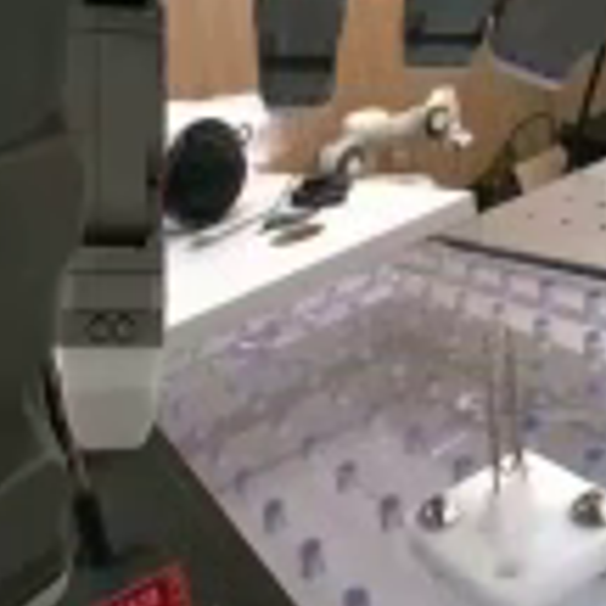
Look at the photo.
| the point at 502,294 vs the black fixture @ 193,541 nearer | the black fixture @ 193,541 |
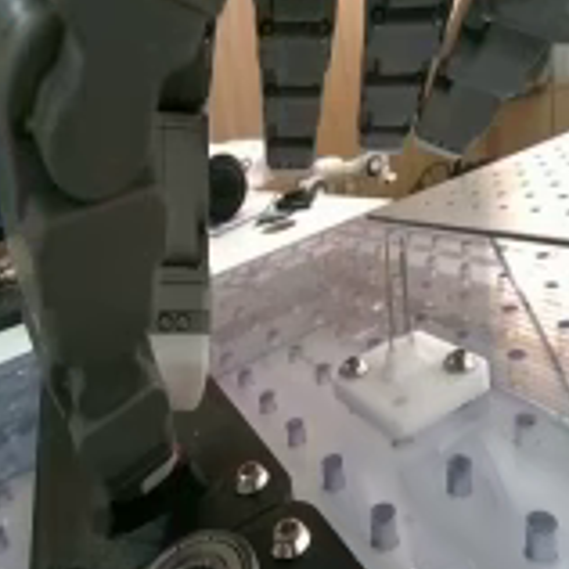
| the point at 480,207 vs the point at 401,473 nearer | the point at 401,473 |
